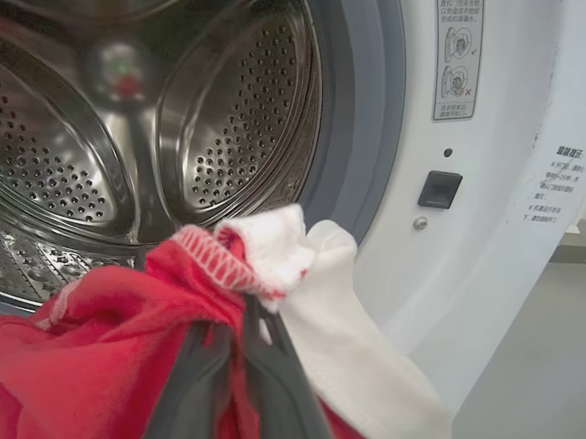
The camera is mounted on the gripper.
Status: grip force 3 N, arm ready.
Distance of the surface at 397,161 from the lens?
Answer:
Roughly 231 millimetres.
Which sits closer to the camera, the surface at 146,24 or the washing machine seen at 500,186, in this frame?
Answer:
The washing machine seen at 500,186 is closest.
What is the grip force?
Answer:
The grip force is 3 N.
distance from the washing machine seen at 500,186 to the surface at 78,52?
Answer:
About 479 millimetres.
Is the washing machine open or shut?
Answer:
Open
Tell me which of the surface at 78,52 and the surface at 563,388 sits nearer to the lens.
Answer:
The surface at 78,52, it seems.
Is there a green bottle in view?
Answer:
No, there is no green bottle in view.
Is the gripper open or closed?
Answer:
Closed on the fabric
